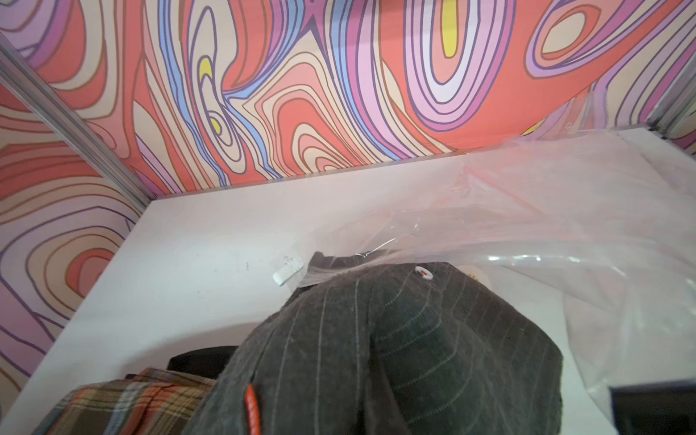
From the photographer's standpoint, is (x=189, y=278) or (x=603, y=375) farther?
(x=189, y=278)

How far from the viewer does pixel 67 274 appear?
468 mm

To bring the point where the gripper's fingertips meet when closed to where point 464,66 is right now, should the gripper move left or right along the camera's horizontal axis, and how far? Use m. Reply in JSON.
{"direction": "right", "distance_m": 0.213}

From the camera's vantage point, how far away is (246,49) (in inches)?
16.78

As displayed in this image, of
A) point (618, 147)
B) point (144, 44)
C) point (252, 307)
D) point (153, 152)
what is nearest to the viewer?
point (252, 307)

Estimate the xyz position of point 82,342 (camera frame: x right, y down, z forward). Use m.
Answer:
(-0.431, 0.194, 0.391)

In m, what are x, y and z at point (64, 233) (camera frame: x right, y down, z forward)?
(-0.554, 0.036, 0.471)

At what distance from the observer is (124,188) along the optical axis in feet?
1.91

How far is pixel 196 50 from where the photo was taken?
0.42m

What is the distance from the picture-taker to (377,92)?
480mm

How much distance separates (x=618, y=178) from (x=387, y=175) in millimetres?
405

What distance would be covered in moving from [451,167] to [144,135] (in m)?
0.67

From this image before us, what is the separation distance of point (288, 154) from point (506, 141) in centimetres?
49.7

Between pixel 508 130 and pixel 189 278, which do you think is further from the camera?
pixel 508 130

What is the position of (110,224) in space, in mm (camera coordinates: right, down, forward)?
(-547, 23, 552)

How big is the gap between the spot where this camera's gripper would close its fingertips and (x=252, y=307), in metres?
0.34

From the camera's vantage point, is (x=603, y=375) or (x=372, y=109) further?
(x=372, y=109)

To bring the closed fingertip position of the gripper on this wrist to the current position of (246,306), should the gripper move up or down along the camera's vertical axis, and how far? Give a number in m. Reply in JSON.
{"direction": "down", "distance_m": 0.086}

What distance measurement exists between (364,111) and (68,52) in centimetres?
52.7

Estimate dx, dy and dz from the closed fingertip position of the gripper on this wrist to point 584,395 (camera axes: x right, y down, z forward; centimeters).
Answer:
(24.8, 12.9, 16.0)

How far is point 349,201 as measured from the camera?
0.50 meters

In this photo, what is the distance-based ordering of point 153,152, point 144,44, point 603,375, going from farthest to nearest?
point 153,152 → point 144,44 → point 603,375

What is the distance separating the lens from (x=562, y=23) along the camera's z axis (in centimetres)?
40.8

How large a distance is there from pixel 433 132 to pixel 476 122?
91mm

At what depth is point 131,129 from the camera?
517mm

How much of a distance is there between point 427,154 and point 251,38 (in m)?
0.41

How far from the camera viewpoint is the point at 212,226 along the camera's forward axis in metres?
0.51
